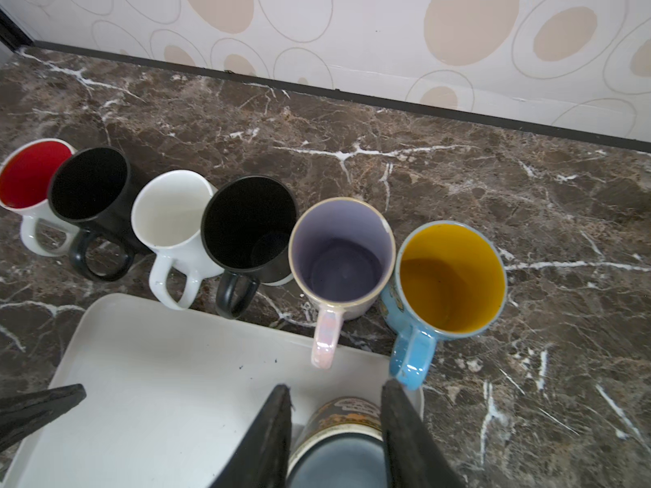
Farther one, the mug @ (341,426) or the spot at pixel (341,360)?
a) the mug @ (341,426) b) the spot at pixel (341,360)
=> b)
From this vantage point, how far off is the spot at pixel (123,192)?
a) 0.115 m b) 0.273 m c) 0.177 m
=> b)
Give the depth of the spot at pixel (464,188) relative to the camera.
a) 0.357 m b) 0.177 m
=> a)
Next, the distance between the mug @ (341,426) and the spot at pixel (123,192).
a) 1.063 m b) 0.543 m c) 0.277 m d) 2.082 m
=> c)
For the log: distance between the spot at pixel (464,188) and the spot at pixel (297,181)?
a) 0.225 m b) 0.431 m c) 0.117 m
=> a)
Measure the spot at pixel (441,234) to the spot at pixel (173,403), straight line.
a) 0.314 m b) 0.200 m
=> a)
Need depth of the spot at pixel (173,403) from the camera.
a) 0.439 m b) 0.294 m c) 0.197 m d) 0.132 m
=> b)
